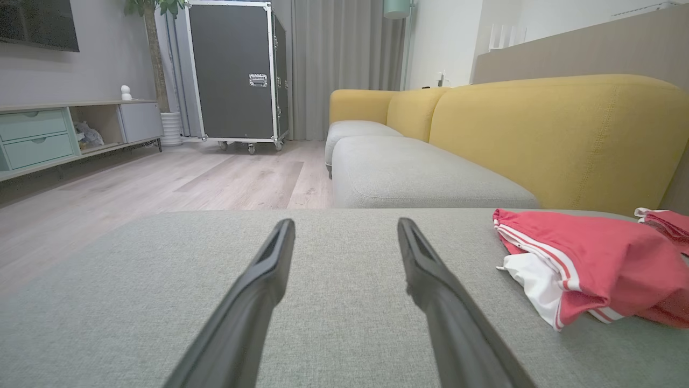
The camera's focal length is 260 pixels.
Estimate the camera's range to the black wheeled case @ (234, 70).
(A) 2.31 metres
(B) 1.11 metres
A

How long would a straight line from the black wheeled case @ (234, 70) to the red garment @ (592, 264) be?
(A) 4.39 metres
(B) 1.67 metres
(C) 1.03 metres
(D) 2.71 metres
D

Please give distance of the spot at (533, 50) from the spot at (236, 230).
(A) 1.56 metres
(B) 2.55 metres
A

